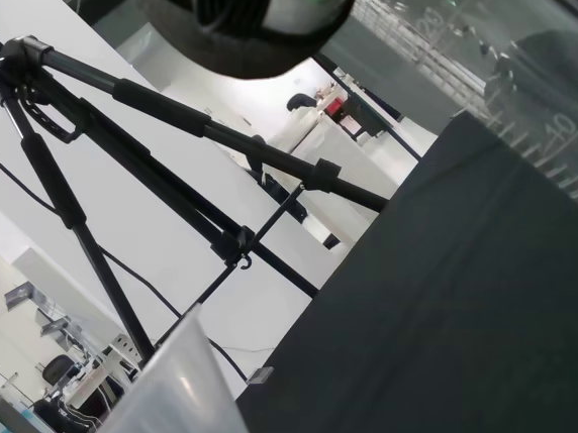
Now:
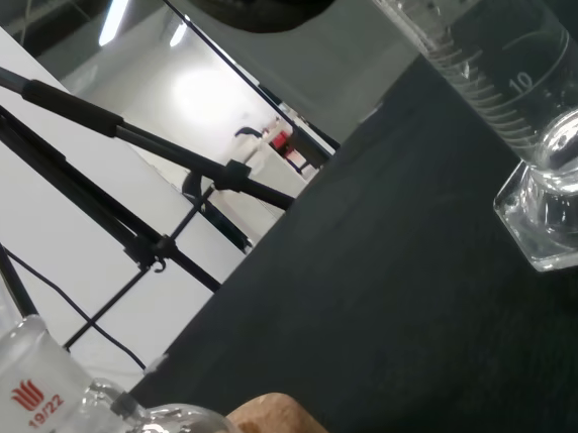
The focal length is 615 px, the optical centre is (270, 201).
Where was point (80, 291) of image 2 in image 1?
[147, 264]
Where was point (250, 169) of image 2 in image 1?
[338, 168]
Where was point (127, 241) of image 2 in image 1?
[213, 237]
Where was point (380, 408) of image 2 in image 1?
out of view
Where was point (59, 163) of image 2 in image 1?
[145, 158]
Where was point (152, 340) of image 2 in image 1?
[216, 313]
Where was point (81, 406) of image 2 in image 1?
out of view
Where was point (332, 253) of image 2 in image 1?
[469, 296]
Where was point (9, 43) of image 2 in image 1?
[73, 19]
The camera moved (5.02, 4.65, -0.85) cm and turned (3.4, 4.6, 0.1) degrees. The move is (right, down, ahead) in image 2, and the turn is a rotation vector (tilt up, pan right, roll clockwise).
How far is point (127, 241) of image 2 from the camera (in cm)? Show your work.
Match in image 1: (213, 237)
Lens distortion: small
Corrected for the turn = (213, 237) rotated by (-3.4, -4.6, -0.1) degrees = (162, 275)
Shift in x = 162 - 127 = 35 px
Pixels from centre = 162 - 270 = -108 px
Depth = (focal length * move right - pixels from centre * move ahead) / shift = (615 * 5.02 - (-108) * (-0.85)) / 35 = (3087.3 - 91.8) / 35 = 2995.5 / 35 = 85.6 cm
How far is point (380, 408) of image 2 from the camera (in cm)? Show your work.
Match in image 1: out of view, so can't triangulate
Estimated depth ~ 19.0 cm
